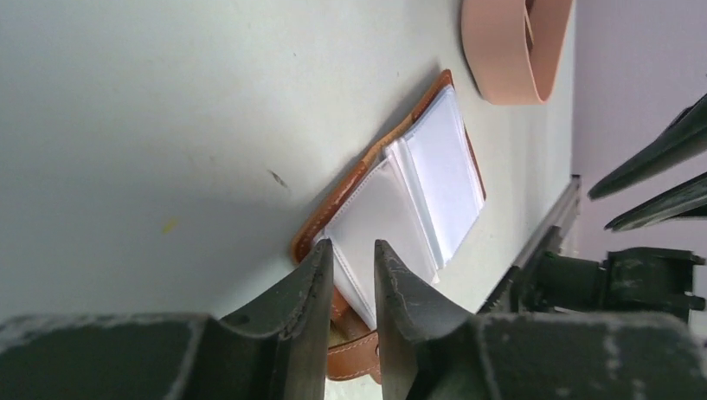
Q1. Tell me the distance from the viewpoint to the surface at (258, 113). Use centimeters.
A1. The depth is 13.0 centimeters.

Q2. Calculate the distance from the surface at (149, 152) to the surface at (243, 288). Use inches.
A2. Around 2.2 inches, point to point.

